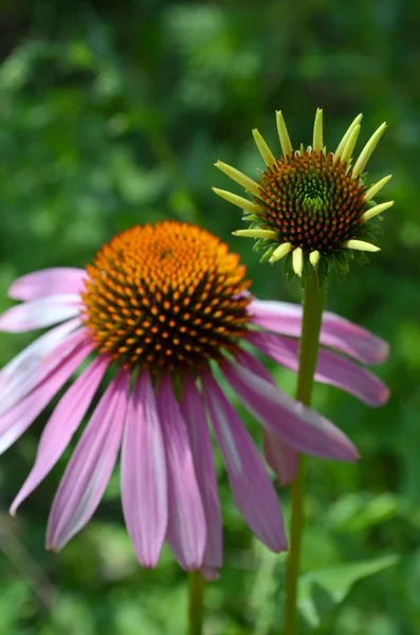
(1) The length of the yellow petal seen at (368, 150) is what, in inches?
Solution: 0.4 inches.
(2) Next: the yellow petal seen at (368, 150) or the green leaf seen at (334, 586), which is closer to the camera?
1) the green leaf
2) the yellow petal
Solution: 2
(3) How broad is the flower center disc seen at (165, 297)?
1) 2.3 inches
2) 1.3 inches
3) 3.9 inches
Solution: 2
